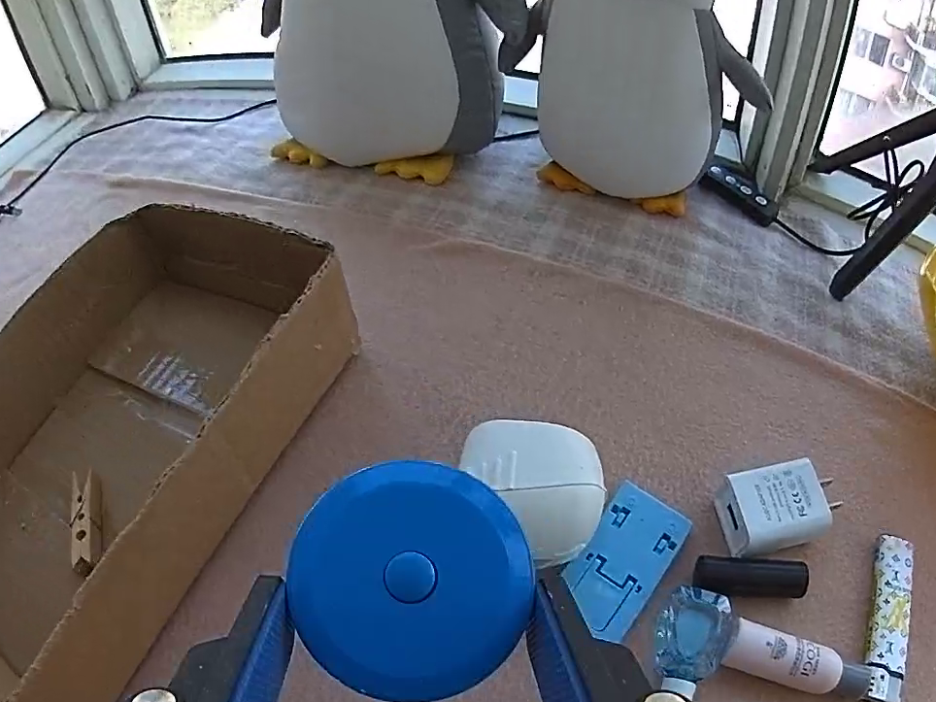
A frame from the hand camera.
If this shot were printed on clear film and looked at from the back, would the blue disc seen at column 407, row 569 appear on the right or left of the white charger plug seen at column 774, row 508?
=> right
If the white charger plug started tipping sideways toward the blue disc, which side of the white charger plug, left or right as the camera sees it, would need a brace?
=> left
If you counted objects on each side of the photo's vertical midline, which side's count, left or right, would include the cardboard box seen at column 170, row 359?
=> left
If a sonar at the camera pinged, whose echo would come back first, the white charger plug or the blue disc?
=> the blue disc
